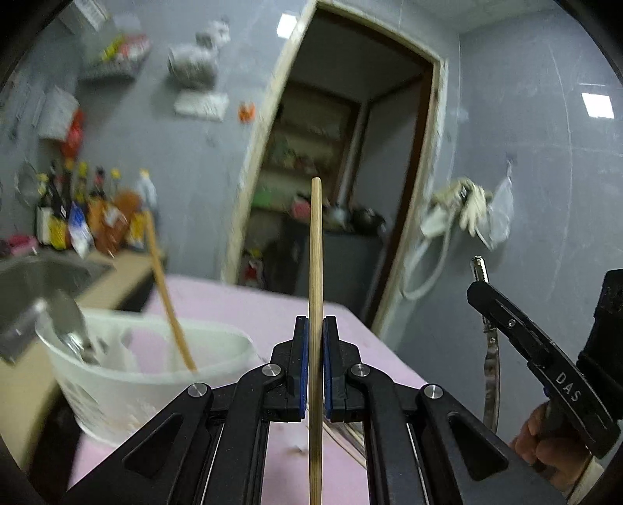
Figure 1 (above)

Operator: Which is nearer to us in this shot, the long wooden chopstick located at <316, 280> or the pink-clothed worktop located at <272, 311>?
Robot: long wooden chopstick
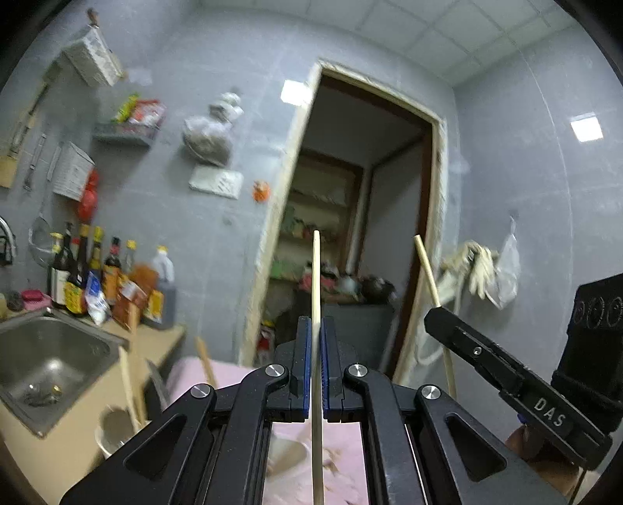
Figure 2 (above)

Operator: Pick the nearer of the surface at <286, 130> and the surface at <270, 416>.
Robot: surface at <270, 416>
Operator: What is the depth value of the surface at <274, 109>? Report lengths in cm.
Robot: 76.9
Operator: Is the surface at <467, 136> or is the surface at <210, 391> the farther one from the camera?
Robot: surface at <467, 136>
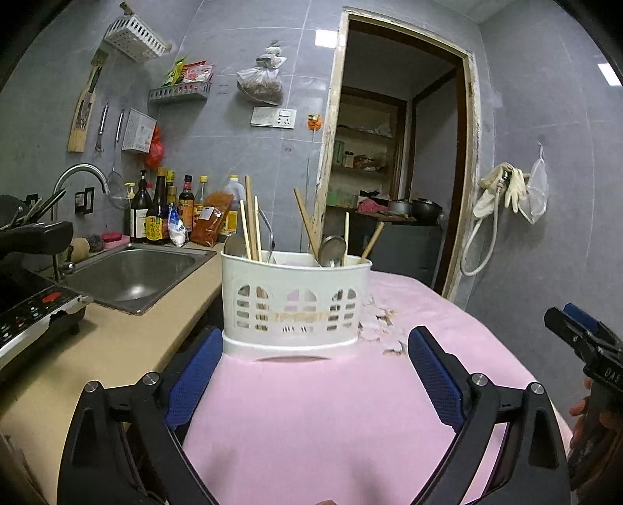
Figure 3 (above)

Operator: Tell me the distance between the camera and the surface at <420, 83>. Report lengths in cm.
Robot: 154.3
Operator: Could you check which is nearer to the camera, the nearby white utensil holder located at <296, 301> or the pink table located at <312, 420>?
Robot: pink table
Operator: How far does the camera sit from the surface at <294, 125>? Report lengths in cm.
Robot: 81.2
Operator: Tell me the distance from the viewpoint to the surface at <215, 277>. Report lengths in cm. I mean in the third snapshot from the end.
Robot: 78.1
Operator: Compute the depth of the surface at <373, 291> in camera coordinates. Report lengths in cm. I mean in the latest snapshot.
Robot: 54.9
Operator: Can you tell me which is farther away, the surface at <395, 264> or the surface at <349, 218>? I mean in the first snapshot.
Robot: surface at <349, 218>
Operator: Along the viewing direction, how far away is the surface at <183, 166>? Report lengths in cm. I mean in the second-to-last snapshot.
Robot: 68.9
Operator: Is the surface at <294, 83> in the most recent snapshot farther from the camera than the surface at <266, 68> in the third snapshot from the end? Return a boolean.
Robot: True
